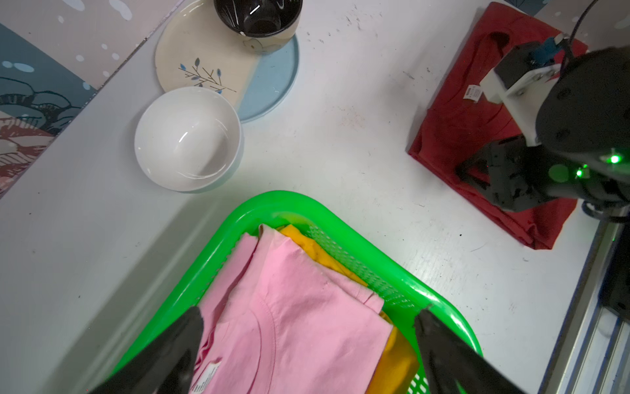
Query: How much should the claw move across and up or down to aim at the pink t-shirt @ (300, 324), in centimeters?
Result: Left by 1.2 cm, down by 13.2 cm
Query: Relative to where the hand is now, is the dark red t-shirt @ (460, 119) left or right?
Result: Right
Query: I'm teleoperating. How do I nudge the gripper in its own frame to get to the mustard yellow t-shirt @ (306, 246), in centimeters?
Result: Left by 0.6 cm, down by 7.7 cm, forward by 13.8 cm
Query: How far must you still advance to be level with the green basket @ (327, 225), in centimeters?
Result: 11.0 cm
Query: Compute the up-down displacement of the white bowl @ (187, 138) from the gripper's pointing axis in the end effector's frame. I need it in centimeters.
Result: Up by 1.8 cm
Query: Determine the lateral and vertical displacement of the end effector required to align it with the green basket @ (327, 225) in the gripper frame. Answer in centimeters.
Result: Right by 1.4 cm, down by 3.0 cm
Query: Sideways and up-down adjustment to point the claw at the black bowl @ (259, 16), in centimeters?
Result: Left by 7.2 cm, up by 15.5 cm
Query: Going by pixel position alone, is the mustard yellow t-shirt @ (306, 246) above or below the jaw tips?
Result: Above
